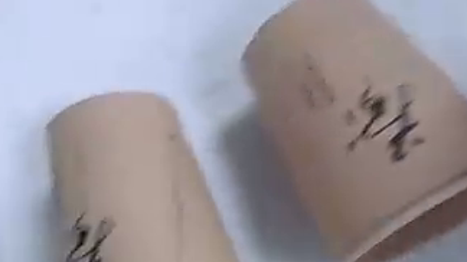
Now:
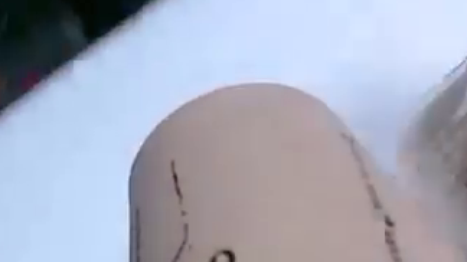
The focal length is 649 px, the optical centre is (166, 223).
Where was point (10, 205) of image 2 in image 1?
out of view
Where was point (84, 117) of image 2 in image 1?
out of view
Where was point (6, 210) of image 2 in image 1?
out of view
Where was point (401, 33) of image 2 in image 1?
out of view
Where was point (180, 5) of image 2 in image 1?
out of view
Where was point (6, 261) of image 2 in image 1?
out of view
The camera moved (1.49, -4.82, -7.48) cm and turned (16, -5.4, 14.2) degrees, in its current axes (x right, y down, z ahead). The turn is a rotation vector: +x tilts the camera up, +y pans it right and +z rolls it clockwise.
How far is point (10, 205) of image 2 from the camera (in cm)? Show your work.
Match in image 1: out of view, so can't triangulate
Depth ≈ 44.3 cm
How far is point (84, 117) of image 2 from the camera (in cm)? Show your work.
Match in image 1: out of view, so can't triangulate
Depth ≈ 43.9 cm
